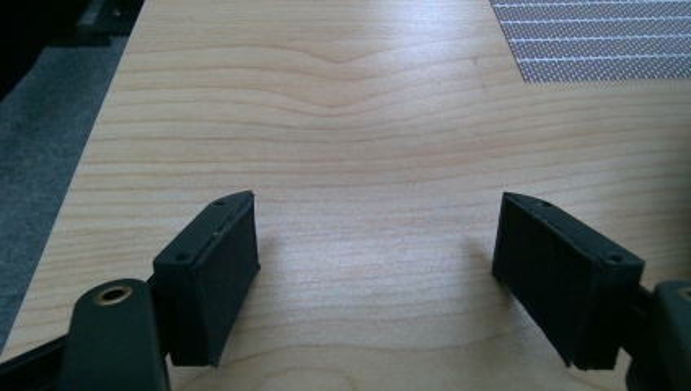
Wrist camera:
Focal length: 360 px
(1) Could you estimate how far the placemat seen at (x=595, y=41) is from the camera? I need it in centimeters.
Solution: ~15.5 centimetres
(2) Compared with the surface at (x=541, y=61), is the surface at (x=325, y=245) farther from the camera?
Solution: no
(3) How far does the camera sit from the surface at (x=256, y=88)? I need it in centimeters.
Solution: ~14.1 centimetres
(4) What distance is the surface at (x=633, y=228) from the camera at? I need it in centimeters.
Solution: ~11.2 centimetres
(5) what depth is the surface at (x=284, y=318) at
I need it in centimeters.
Solution: ~9.8 centimetres
(6) Measure how far the placemat seen at (x=595, y=41) and the surface at (x=541, y=61) are from each other. I need it in centimeters.
Solution: ~3.0 centimetres
(7) How far from the camera would you say the surface at (x=439, y=165) is? I need it in centimeters.
Solution: ~12.3 centimetres
(8) how far away is the surface at (x=580, y=215) from the camera in this shot
I need it in centimeters.
Solution: ~11.4 centimetres
